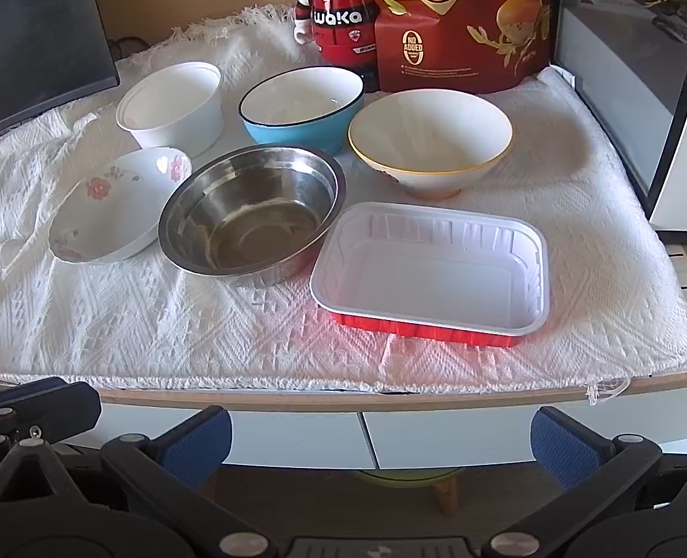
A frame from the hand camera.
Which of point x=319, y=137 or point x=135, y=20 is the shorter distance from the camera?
Point x=319, y=137
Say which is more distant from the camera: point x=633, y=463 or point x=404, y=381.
Point x=404, y=381
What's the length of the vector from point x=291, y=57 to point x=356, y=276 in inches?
Around 16.7 inches
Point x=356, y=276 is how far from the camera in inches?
Around 15.2 inches
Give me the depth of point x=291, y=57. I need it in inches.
Around 25.1 inches
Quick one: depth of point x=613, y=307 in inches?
Around 12.9 inches
